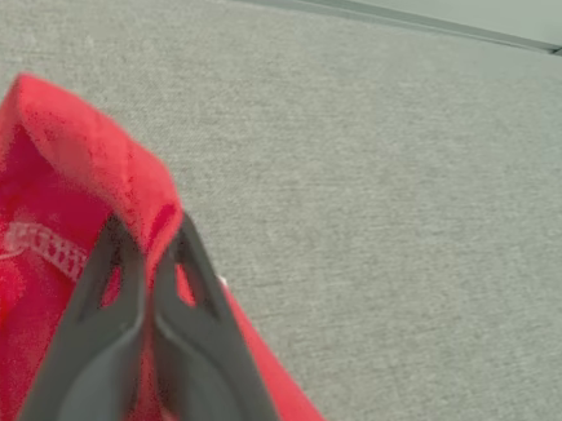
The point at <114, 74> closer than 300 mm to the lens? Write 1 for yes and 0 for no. 1
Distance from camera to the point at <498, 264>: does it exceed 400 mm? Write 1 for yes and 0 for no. 0
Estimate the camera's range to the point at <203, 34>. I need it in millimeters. Roughly 250 mm from the viewpoint.
